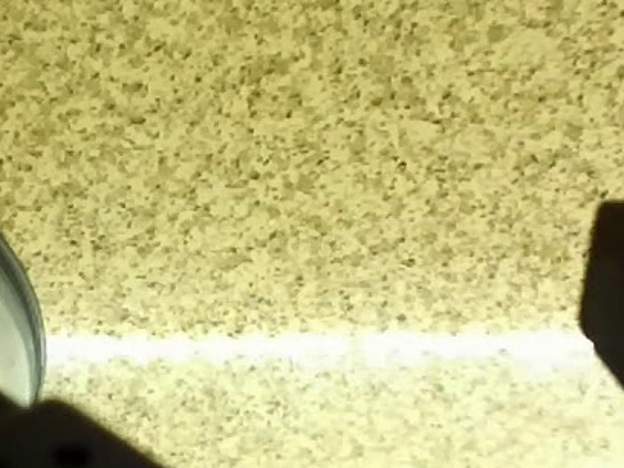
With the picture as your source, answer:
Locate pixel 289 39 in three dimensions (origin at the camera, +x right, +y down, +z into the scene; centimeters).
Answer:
(-0.8, -6.8, 39.4)

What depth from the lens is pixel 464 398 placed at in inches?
21.82

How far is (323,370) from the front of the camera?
0.513 m

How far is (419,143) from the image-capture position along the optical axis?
443 millimetres

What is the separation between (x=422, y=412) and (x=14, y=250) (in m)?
0.223

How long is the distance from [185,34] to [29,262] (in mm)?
112

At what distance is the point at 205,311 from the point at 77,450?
377 mm

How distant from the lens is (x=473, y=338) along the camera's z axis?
528 mm

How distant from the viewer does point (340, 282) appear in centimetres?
48.0

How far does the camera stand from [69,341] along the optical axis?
17.99 inches

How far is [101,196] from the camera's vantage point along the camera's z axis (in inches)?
16.26

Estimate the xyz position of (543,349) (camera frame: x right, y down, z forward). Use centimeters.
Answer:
(10.1, 5.1, 54.6)

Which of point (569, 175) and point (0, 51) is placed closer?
point (0, 51)

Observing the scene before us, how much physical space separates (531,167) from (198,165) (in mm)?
136

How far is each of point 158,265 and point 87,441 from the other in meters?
0.353

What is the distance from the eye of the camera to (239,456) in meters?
0.537

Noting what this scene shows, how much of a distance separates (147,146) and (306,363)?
146 mm

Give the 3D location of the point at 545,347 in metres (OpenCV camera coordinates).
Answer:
(0.102, 0.050, 0.547)

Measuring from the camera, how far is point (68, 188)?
0.406m
